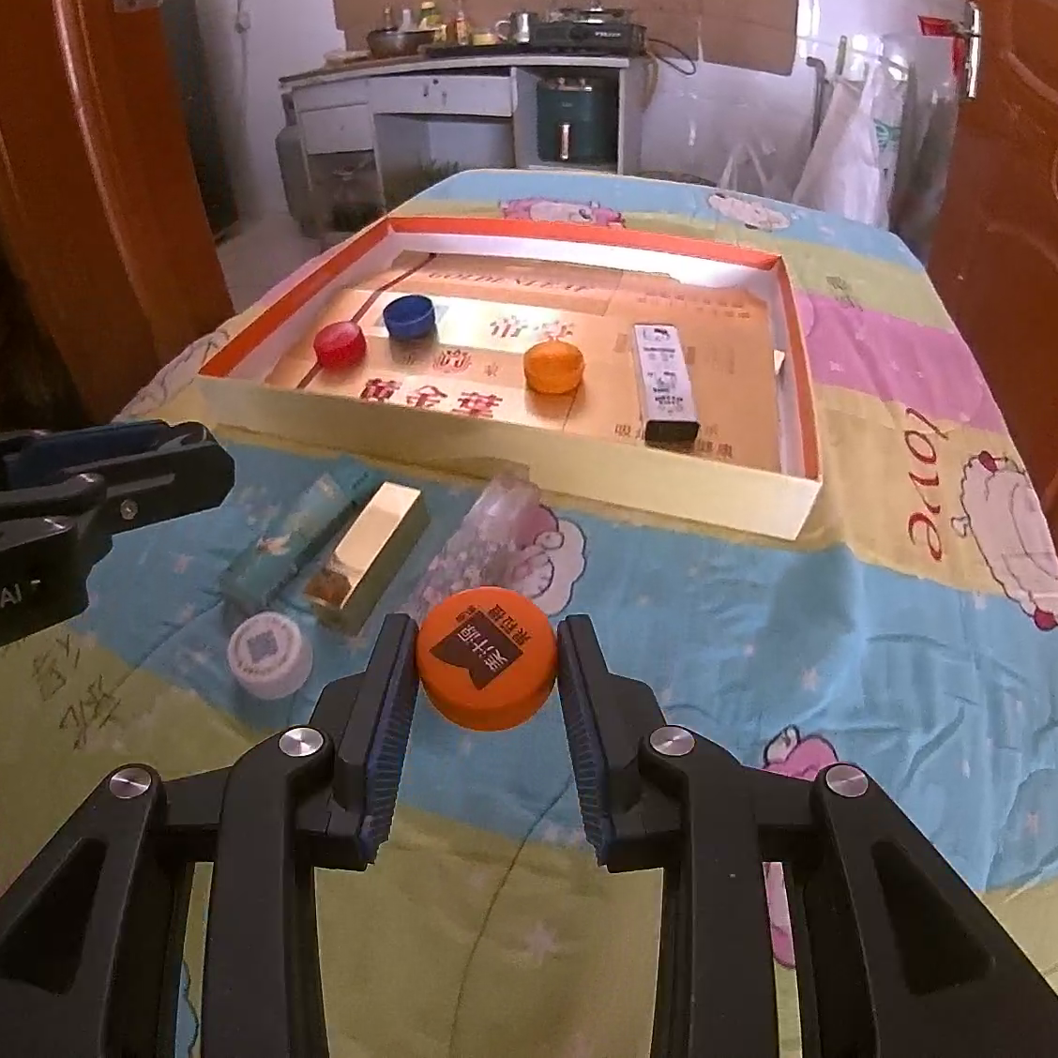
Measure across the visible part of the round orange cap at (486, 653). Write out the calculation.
Physical size: about 3.1 cm
Opposite edges: (486, 586), (486, 732)
Size in pixels = 732 - 586 = 146 px
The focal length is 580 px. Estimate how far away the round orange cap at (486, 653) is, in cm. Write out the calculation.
Depth = focal length * physical size / size in pixels = 580 * 3.1 / 146 = 12.3 cm
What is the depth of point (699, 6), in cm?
138.5
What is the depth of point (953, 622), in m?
0.175
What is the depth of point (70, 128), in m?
0.222
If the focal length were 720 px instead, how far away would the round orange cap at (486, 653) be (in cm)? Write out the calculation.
Depth = focal length * physical size / size in pixels = 720 * 3.1 / 146 = 15.3 cm
